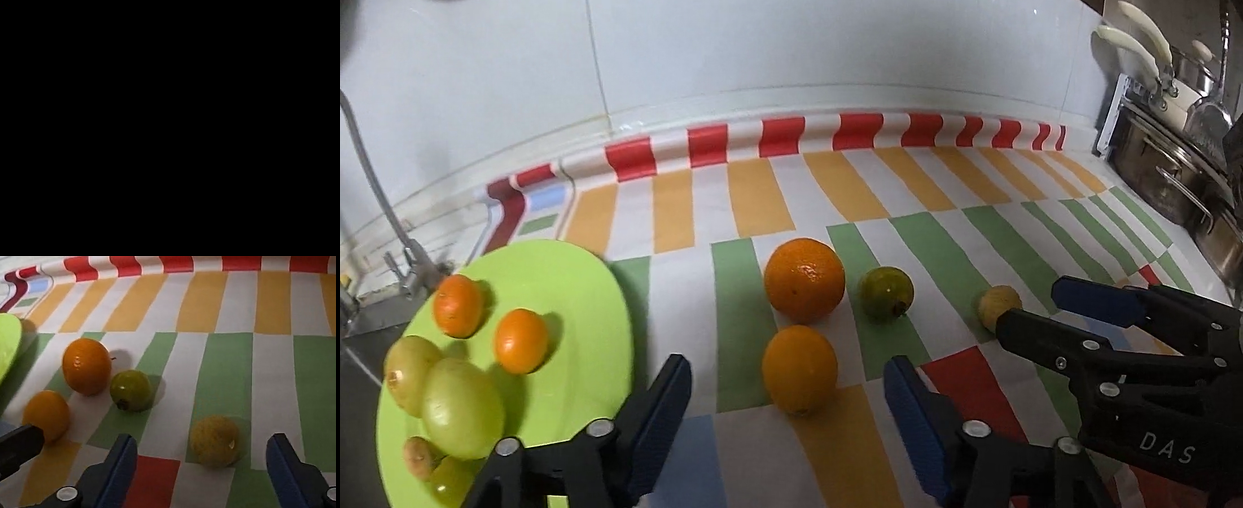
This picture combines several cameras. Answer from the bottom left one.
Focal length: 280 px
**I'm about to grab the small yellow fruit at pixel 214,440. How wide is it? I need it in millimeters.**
The real width of the small yellow fruit at pixel 214,440 is roughly 27 millimeters.

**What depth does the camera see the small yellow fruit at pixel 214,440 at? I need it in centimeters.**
The camera is separated from the small yellow fruit at pixel 214,440 by 14.1 centimeters.

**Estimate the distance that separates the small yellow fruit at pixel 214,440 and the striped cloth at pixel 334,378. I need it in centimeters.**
Going straight from the small yellow fruit at pixel 214,440 to the striped cloth at pixel 334,378 covers 10.2 centimeters.

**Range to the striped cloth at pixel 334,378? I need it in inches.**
Along the camera's viewing axis, the striped cloth at pixel 334,378 is 7.2 inches out.

